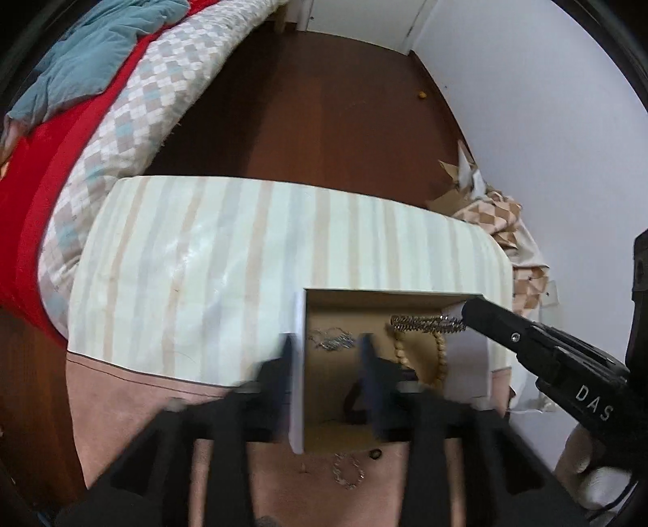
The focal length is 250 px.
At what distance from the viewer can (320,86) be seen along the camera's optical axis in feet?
3.274

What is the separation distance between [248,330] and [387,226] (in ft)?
0.633

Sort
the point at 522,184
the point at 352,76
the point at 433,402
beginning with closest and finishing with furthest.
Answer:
the point at 433,402 → the point at 522,184 → the point at 352,76

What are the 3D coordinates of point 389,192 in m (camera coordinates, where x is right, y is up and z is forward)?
(0.241, 0.311, 0.879)

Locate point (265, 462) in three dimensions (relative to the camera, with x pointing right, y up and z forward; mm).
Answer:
(-58, -183, 187)

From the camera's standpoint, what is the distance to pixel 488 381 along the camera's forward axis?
7.19 inches

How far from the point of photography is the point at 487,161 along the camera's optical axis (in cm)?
88.1

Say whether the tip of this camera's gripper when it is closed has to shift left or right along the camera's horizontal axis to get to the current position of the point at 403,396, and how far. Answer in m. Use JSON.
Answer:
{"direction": "right", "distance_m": 0.026}

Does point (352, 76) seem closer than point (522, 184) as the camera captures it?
No

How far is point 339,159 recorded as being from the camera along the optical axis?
869mm

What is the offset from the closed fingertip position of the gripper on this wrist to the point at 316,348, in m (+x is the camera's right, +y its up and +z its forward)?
(-0.008, -0.035, 0.098)

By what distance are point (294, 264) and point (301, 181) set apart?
63.7 centimetres

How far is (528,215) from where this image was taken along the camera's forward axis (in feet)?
2.228

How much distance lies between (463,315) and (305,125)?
1005 millimetres

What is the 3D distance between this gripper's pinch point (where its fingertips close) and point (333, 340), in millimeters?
107

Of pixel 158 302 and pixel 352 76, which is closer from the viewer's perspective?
pixel 158 302

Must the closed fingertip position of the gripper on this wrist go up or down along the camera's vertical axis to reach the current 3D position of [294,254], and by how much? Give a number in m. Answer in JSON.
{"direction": "up", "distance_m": 0.055}

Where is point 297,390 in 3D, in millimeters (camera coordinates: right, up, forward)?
(-19, -77, 152)

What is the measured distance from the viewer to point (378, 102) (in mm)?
1052

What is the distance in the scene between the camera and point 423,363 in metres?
0.247

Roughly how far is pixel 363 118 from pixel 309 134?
12.18 inches

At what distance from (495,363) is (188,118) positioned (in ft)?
4.052

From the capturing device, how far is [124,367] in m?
0.178

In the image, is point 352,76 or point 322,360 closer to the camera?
point 322,360

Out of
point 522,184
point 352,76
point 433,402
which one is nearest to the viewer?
point 433,402

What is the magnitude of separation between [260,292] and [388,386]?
17.5cm

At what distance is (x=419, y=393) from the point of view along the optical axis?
7.4 cm
